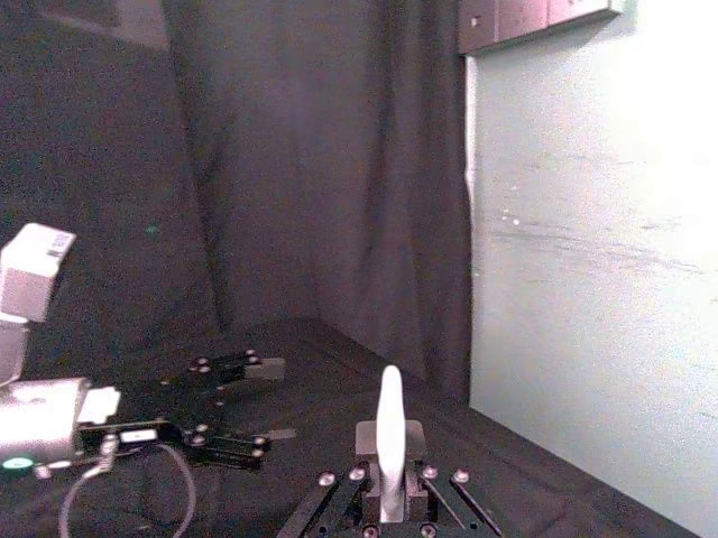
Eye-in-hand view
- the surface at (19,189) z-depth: 626 mm
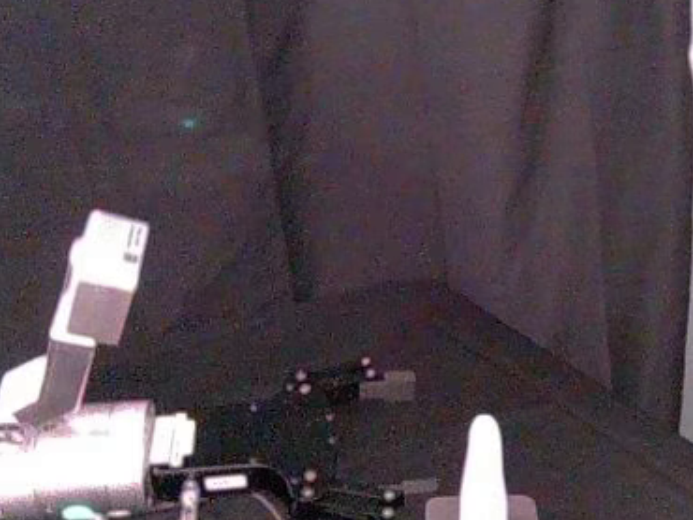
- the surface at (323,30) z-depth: 800 mm
